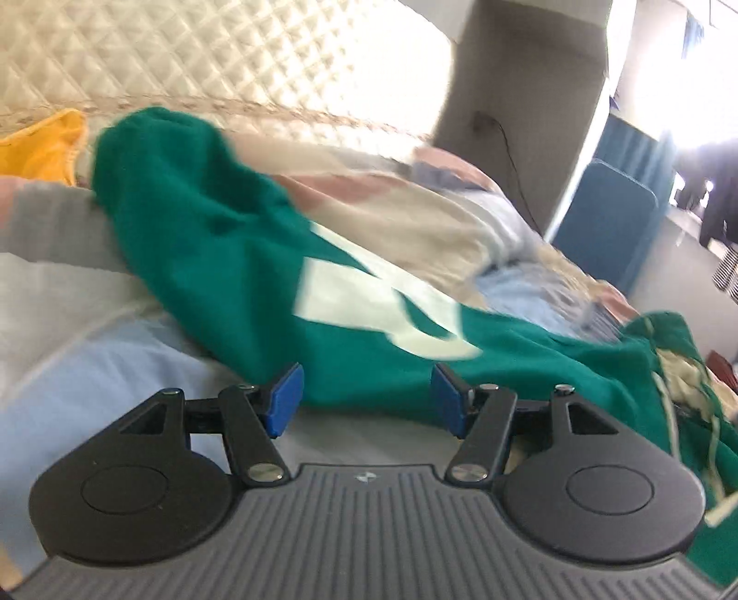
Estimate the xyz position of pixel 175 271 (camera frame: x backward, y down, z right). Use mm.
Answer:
(-206, -13, -129)

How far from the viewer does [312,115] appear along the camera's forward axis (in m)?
0.708

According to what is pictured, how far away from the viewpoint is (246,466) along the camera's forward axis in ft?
0.200

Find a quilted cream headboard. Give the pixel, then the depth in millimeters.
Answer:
(207, 50), 460 millimeters

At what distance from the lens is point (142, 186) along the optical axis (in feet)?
0.619

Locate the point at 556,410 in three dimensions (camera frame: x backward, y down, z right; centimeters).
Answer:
(-8.0, 3.2, 5.0)

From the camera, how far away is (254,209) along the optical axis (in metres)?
0.272

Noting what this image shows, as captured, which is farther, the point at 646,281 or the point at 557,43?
the point at 646,281

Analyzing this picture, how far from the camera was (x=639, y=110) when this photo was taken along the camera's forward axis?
1429 mm

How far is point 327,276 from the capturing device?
0.972 ft

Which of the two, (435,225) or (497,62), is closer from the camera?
(435,225)

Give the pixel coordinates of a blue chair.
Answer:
(604, 216)

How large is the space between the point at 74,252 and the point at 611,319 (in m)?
0.861

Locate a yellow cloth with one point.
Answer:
(41, 147)

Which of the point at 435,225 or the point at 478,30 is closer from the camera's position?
the point at 435,225

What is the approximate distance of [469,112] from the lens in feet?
4.127

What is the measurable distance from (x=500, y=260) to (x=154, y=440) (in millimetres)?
582

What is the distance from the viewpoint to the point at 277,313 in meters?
0.254

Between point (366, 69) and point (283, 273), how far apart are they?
2.341 feet

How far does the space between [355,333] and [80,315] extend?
0.716 feet
